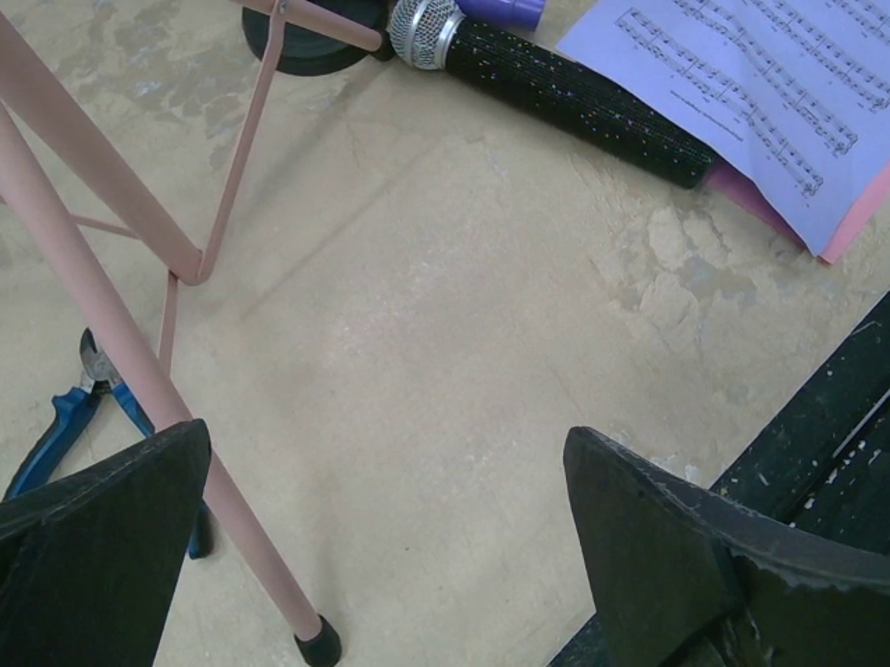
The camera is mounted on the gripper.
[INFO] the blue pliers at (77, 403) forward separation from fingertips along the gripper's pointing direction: 11.9 centimeters
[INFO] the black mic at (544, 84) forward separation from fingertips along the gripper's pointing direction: 29.6 centimeters
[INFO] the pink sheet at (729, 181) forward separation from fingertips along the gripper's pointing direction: 25.6 centimeters
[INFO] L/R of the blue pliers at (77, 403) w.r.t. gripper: left
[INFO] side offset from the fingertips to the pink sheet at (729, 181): right 21.3 centimeters
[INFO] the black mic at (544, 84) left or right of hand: right
